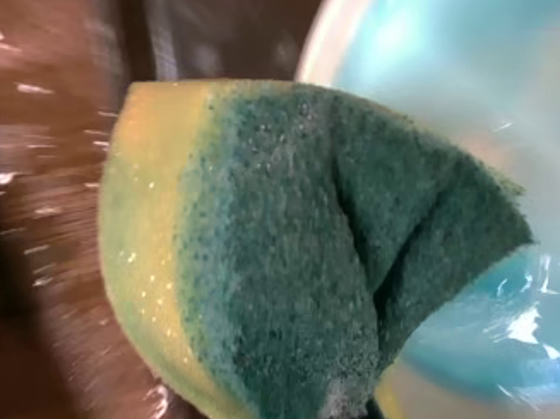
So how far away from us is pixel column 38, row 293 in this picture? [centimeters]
16.4
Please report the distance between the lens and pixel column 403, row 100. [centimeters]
16.1
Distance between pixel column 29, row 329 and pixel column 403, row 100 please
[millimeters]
128
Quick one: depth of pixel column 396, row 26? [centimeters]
15.7
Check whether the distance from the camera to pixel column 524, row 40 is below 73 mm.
No
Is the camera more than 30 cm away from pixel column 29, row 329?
No
